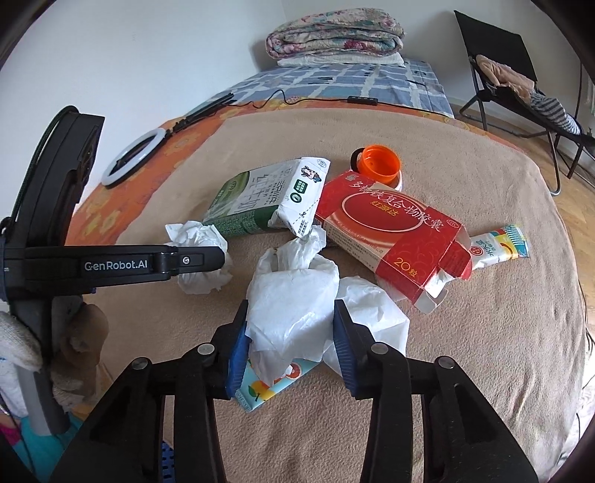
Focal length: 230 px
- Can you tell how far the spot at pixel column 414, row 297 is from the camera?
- Approximately 140 millimetres.
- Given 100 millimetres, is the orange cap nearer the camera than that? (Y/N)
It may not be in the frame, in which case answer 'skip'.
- N.
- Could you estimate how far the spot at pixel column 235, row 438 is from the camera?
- Approximately 125 millimetres.
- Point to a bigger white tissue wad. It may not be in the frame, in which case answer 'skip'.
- column 293, row 297
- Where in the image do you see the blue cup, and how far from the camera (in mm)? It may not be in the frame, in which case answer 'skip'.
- skip
